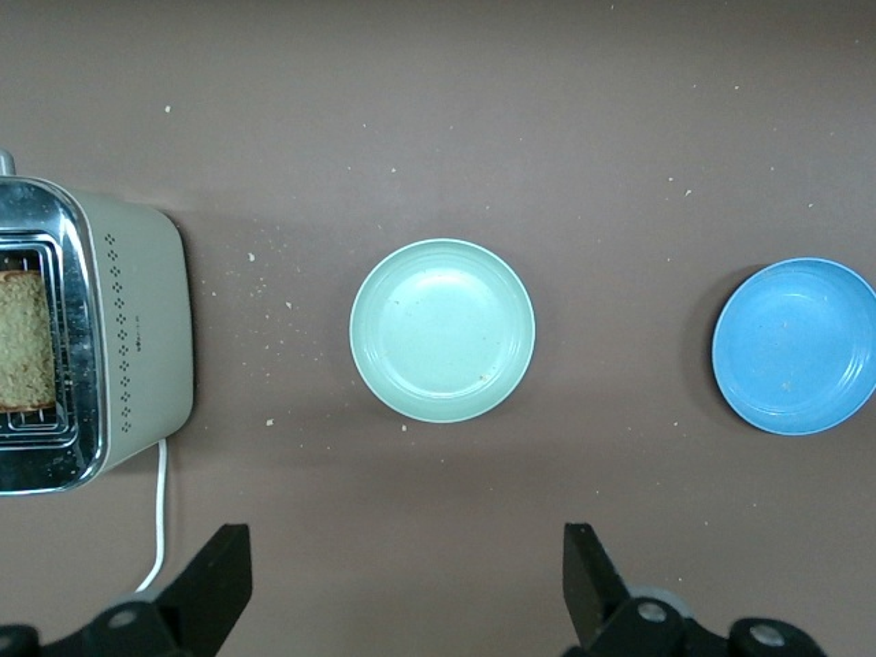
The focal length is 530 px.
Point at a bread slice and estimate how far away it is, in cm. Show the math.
Location: (25, 331)
Edge pixels: (28, 271), (28, 411)
Size in the image = 411 - 271 = 140 px
Real size: about 10.7 cm
Depth = focal length * real size / size in the image = 530 * 10.7 / 140 = 40.5 cm
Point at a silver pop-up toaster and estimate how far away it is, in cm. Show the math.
Location: (104, 253)
Edge pixels: (96, 195), (96, 474)
Size in the image = 474 - 195 = 279 px
Real size: about 22.8 cm
Depth = focal length * real size / size in the image = 530 * 22.8 / 279 = 43.3 cm
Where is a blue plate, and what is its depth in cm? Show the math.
Location: (795, 331)
Edge pixels: (793, 259), (793, 434)
Size in the image = 434 - 259 = 175 px
Real size: about 19.4 cm
Depth = focal length * real size / size in the image = 530 * 19.4 / 175 = 58.8 cm
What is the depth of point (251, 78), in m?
0.558
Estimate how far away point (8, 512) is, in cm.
59.8
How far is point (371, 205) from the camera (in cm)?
57.4
